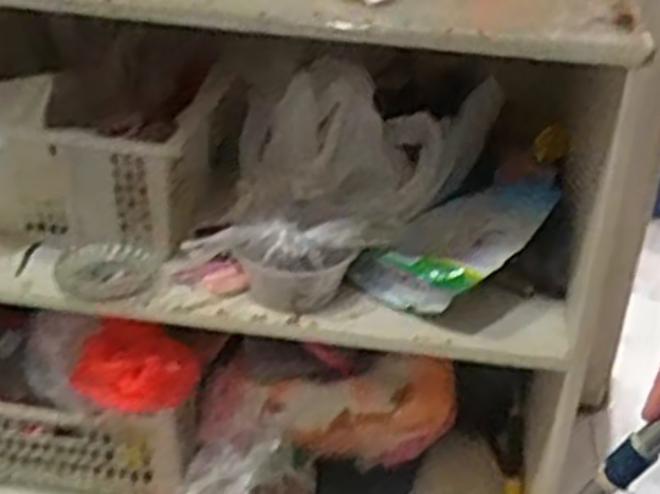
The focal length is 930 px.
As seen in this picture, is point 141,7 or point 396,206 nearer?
point 141,7

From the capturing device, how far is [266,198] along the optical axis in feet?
3.93

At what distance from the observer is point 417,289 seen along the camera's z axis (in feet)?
3.35

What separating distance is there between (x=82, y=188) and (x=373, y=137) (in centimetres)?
35.3

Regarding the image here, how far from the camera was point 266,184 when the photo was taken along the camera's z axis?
1.21 m

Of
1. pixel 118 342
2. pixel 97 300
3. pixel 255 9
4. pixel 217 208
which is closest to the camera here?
pixel 255 9

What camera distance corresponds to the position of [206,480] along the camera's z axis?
3.701ft

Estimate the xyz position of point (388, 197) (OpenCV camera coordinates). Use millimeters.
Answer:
(74, -62, 1164)

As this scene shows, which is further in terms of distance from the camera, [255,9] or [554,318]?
[554,318]

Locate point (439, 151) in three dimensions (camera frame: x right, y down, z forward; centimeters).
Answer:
(14.1, -12.3, 119.1)

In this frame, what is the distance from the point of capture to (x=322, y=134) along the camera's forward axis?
3.621ft

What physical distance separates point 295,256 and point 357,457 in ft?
1.31

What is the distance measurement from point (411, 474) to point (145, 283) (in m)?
0.48

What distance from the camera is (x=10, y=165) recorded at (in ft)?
3.44

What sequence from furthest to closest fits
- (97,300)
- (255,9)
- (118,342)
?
(118,342) → (97,300) → (255,9)

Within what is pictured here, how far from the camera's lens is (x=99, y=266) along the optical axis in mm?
1089

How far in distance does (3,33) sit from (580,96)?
0.74 m

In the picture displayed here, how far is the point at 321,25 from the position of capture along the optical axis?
853mm

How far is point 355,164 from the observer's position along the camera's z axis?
113.4cm

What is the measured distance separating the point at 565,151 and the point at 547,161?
30mm

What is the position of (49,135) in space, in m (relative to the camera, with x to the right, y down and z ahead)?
(-0.314, -0.125, 1.051)

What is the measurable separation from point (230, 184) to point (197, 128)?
0.507 ft

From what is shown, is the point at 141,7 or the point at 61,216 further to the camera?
the point at 61,216
